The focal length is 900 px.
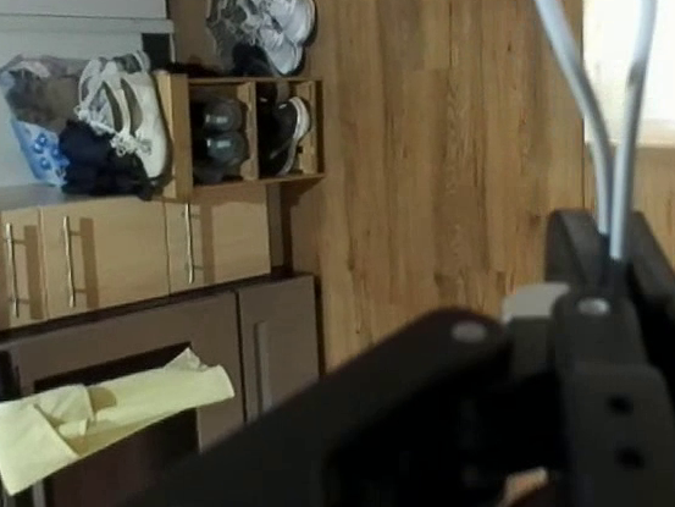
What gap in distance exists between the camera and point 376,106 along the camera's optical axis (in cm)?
219.3

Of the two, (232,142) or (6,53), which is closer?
(232,142)

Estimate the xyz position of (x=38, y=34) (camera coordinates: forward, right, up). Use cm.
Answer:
(255.5, -82.0, 60.9)

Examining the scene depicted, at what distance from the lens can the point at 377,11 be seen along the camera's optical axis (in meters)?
2.136

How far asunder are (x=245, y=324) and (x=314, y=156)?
0.466 m

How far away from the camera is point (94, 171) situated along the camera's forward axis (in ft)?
7.078

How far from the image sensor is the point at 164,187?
2115mm

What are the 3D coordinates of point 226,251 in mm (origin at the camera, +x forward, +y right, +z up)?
(2349, -279, 9)

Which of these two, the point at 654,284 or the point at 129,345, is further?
the point at 129,345

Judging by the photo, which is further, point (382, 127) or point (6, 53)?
point (6, 53)

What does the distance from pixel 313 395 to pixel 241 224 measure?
7.477 feet

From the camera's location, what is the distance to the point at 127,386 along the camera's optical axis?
205.1cm

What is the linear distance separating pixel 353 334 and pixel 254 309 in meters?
0.270

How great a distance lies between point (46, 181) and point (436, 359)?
8.132ft

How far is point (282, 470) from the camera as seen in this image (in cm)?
9.8

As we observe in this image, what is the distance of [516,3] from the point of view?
71.20 inches

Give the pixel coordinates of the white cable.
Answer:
[645, 10]

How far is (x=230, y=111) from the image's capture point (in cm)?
215.7
